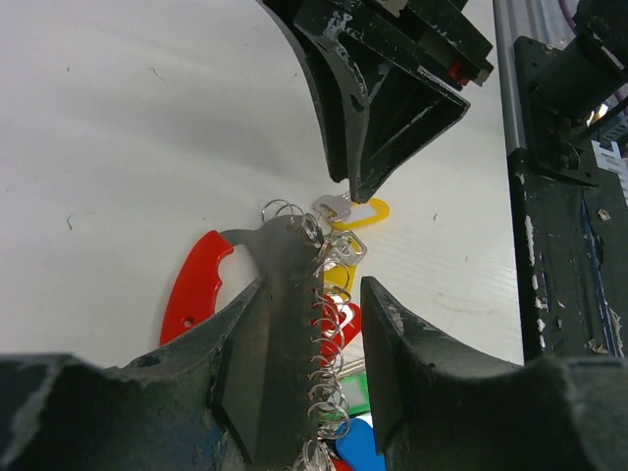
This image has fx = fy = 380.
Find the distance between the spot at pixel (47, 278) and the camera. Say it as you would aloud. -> Two hundred eight millimetres
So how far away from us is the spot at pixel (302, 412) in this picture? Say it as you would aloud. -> One hundred ninety-eight millimetres
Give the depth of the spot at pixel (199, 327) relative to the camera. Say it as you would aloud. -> Ninety-five millimetres
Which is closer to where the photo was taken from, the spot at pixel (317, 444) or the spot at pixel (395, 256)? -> The spot at pixel (317, 444)
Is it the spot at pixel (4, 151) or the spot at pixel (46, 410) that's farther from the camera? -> The spot at pixel (4, 151)
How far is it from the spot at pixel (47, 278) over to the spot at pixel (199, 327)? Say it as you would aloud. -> One hundred sixty-four millimetres
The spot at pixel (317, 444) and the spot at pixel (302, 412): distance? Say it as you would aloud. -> Seventeen millimetres
